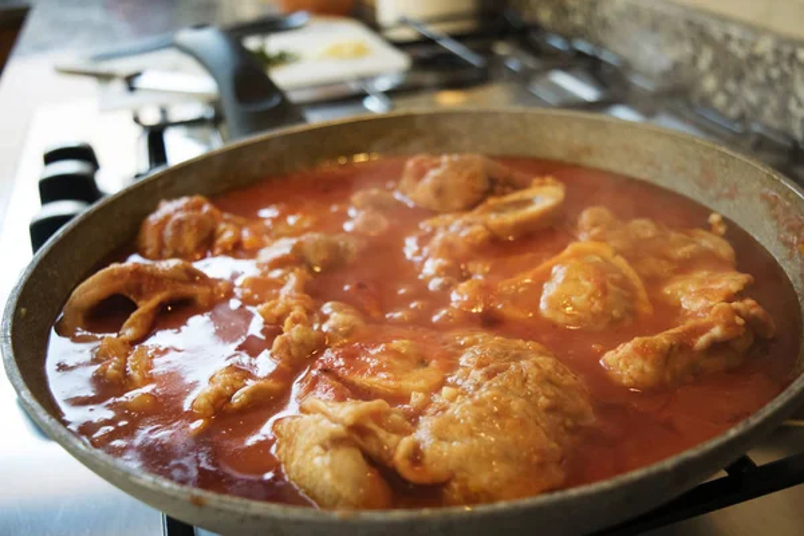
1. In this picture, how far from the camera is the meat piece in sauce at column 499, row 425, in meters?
0.393
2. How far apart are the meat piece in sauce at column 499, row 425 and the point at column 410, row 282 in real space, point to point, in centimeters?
12.2
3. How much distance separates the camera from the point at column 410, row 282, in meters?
0.502
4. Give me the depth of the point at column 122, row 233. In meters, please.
0.531
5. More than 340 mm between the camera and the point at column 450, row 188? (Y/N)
Y.
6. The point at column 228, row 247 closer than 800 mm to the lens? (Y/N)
Y.
